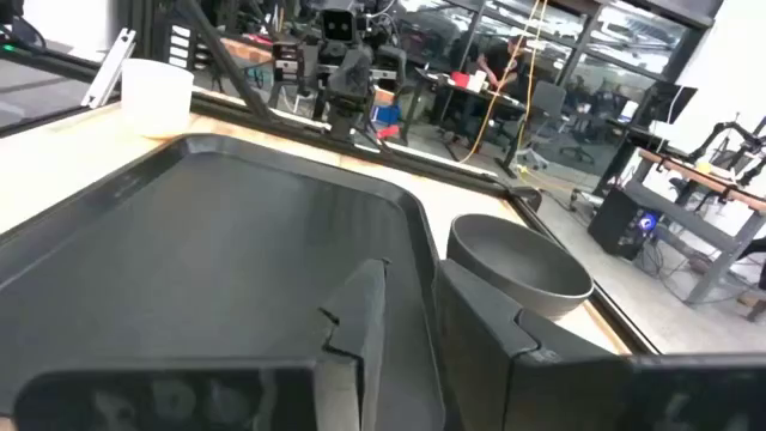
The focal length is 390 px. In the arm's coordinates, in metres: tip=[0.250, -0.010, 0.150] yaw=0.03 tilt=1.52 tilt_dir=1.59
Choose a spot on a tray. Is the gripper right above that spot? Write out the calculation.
Tray: pixel (216, 228)
Going straight down, the gripper lands: below the picture
Gap right in the picture ≈ -0.143 m
Gap up in the picture ≈ 0.266 m
Picture right, in the arm's axes = (cos(yaw), sin(yaw)) = (cos(0.03), sin(0.03)) = (1.000, 0.030)
Picture up, in the arm's axes = (-sin(yaw), cos(yaw)) = (-0.030, 1.000)
Move = gap right × picture right + gap up × picture up = -0.143 × (1.000, 0.030) + 0.266 × (-0.030, 1.000) = (-0.151, 0.262) m
Target = tip + move = (0.250, -0.010) + (-0.151, 0.262) = (0.099, 0.252) m
Distance to move = √((-0.151)² + 0.262²) = 0.302 m
Lined up (within 0.02 m)? 0.302 ≥ 0.02, so no
